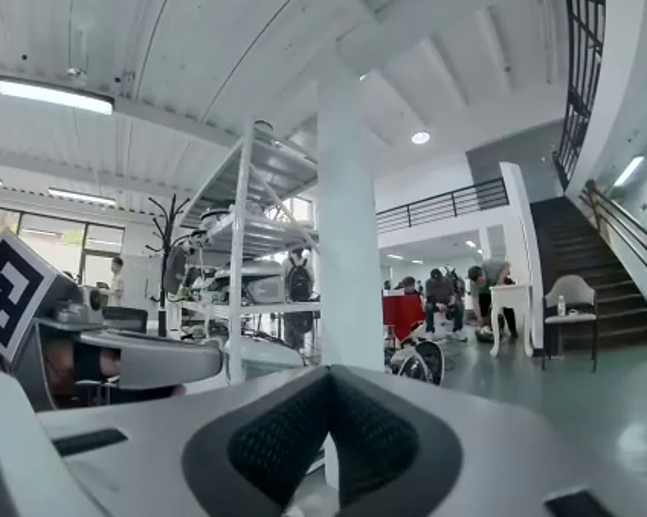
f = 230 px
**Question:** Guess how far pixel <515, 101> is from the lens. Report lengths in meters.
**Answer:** Approx. 3.74 m.

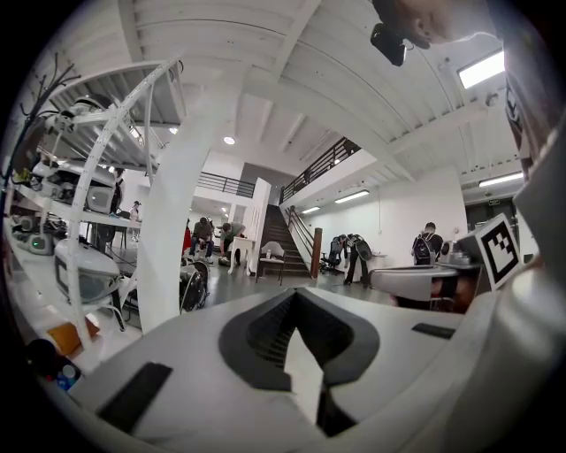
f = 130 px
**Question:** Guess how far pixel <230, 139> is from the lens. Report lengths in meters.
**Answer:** Approx. 4.42 m.

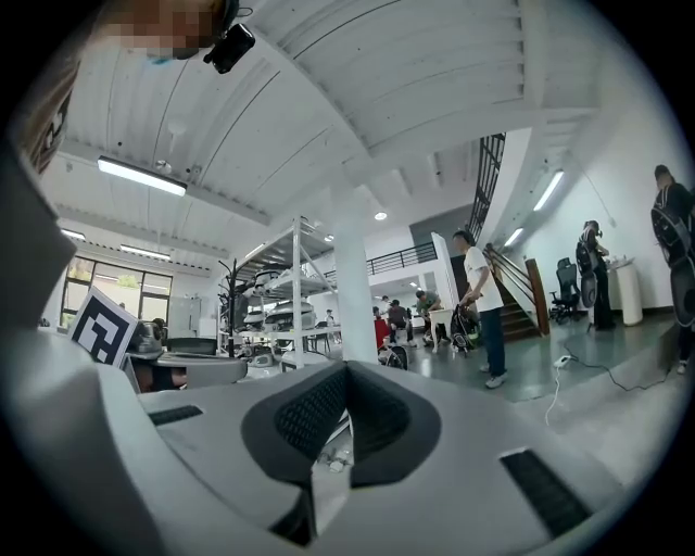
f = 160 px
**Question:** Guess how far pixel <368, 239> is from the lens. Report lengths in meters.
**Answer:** Approx. 6.93 m.

